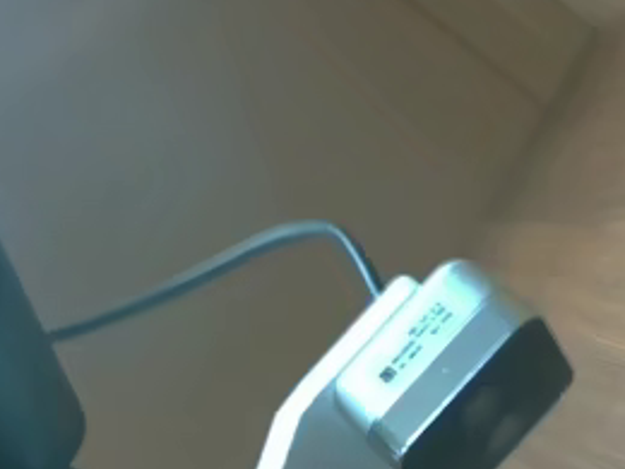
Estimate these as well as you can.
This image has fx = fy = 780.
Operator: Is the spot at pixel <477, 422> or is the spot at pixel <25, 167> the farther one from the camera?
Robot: The spot at pixel <25, 167> is more distant.
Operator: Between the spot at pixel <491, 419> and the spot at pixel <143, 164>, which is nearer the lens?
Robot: The spot at pixel <491, 419>, by the look of it.
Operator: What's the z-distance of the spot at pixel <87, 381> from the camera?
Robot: The spot at pixel <87, 381> sits about 900 mm away.
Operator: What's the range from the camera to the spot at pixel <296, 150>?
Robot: 902 mm or so.
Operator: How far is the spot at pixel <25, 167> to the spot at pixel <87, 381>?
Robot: 239 mm
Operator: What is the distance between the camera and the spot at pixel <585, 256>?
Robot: 626 mm from the camera.
